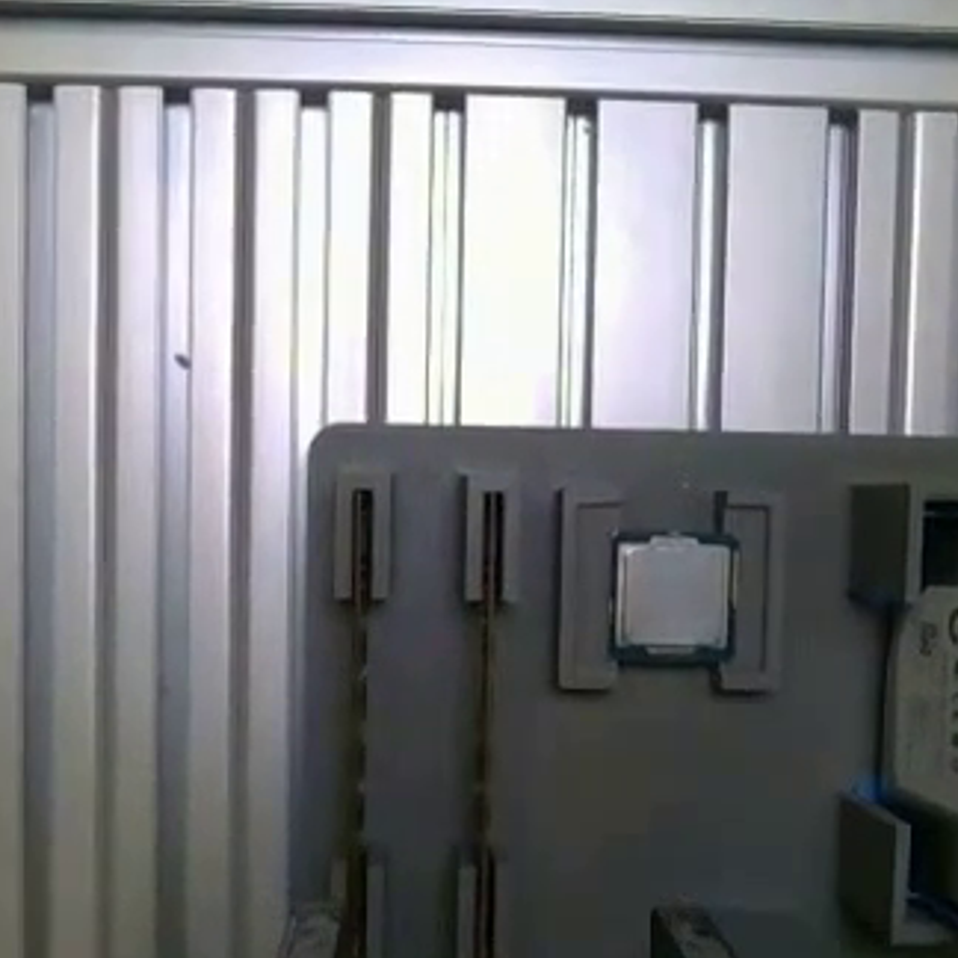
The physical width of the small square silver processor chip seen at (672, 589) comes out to 3 cm.
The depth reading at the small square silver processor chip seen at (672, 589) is 33 cm.
